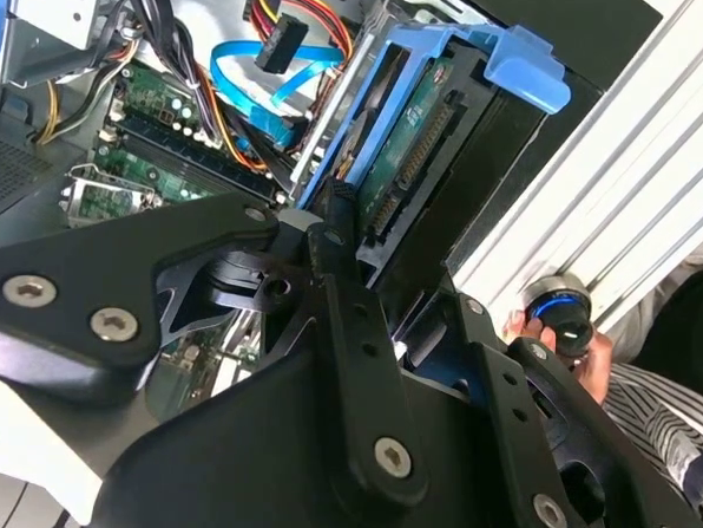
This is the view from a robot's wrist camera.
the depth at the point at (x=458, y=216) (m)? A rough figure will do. Close to 0.12 m.
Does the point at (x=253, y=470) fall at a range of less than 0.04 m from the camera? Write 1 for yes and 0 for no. 0
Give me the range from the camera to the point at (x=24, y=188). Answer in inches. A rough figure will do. Roughly 13 in from the viewpoint.
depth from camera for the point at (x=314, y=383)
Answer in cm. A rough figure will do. 8 cm from the camera.
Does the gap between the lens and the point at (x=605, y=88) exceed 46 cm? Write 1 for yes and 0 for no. 0
